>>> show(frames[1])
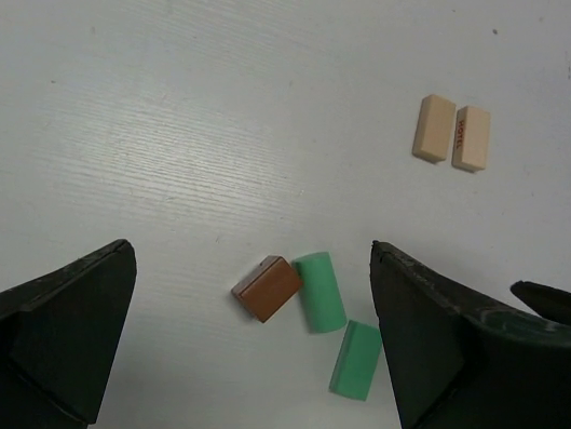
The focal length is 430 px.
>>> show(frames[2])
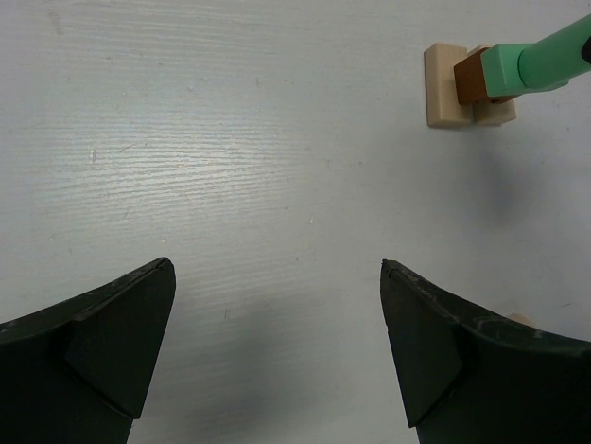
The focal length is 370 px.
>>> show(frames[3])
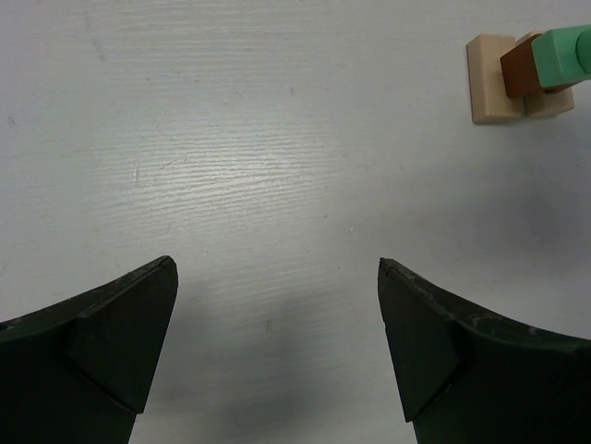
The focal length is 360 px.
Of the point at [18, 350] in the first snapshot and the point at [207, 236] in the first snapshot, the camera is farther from the point at [207, 236] in the first snapshot.
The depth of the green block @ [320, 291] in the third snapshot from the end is 34.2 cm.
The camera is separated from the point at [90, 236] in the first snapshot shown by 30.8 cm.
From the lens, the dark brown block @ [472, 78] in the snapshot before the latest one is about 26.6 cm away.
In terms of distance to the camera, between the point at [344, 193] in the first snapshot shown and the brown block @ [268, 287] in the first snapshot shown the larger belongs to the point at [344, 193] in the first snapshot shown.
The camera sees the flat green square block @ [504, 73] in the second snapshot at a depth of 23.9 cm.
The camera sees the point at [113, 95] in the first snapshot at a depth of 32.0 cm.
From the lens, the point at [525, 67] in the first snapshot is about 47.3 cm away.
